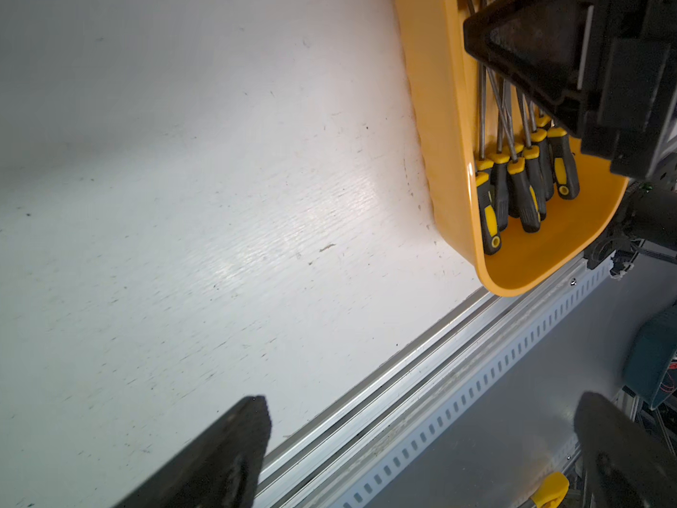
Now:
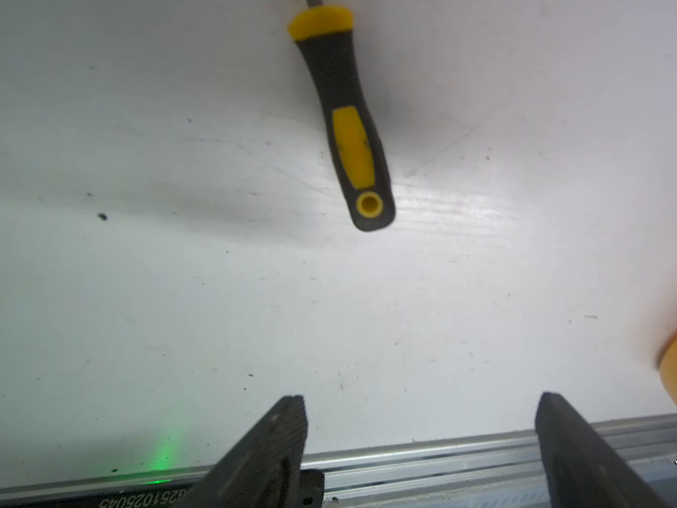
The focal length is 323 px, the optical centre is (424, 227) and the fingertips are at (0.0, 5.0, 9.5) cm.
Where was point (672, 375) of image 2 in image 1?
[444, 226]
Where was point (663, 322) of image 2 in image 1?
[404, 187]
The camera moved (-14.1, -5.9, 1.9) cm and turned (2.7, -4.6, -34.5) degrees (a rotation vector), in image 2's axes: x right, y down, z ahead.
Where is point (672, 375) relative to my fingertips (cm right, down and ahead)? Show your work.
Match in image 1: (444, 226)
Lens distortion: small
Without the rotation = (444, 226) rotated by (-2.7, 4.6, 34.5) degrees = (461, 260)
Parallax in x = 461 − 672 = -211 px
Pixels from centre = 461 − 424 = 37 px
Depth = (focal length × move right − pixels from centre × move ahead) ÷ parallax = (323 × (-14.1) − 37 × 1.9) ÷ (-211) = (-4554.3 − 70.3) ÷ (-211) = -4624.6 ÷ (-211) = 21.9 cm
Right of the camera ≈ 16.8 cm
Down from the camera ≈ 9.4 cm
From the fingertips = (right, down, depth) − fingertips = (16.8, 9.4, 21.9) − (0.0, 5.0, 9.5) = (16.8, 4.4, 12.4) cm
Would the fingertips close on that exact spot? no
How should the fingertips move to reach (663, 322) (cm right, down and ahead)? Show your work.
Match in image 1: (404, 187)
Lens distortion: small
Without the rotation = (404, 187) rotated by (-2.7, 4.6, 34.5) degrees = (450, 205)
Parallax in x = 450 − 663 = -213 px
Pixels from centre = 450 − 424 = 26 px
Depth = (focal length × move right − pixels from centre × move ahead) ÷ parallax = (323 × (-14.1) − 26 × 1.9) ÷ (-213) = (-4554.3 − 49.4) ÷ (-213) = -4603.7 ÷ (-213) = 21.6 cm
Right of the camera ≈ 16.0 cm
Down from the camera ≈ 6.0 cm
From the fingertips = (right, down, depth) − fingertips = (16.0, 6.0, 21.6) − (0.0, 5.0, 9.5) = (16.0, 1.0, 12.1) cm
Would the fingertips close on that exact spot? no
